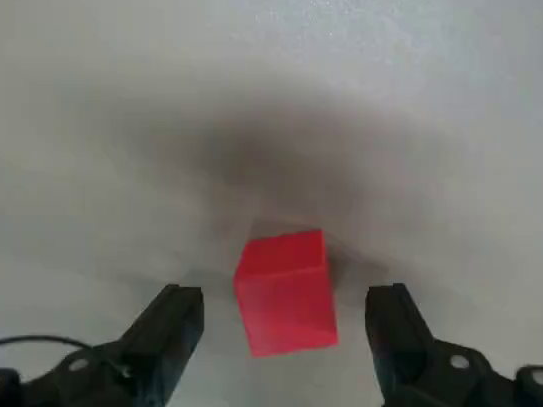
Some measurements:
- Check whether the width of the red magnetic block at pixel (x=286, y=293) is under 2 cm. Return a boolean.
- false
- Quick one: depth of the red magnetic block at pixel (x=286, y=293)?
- It's roughly 14 cm from the lens.
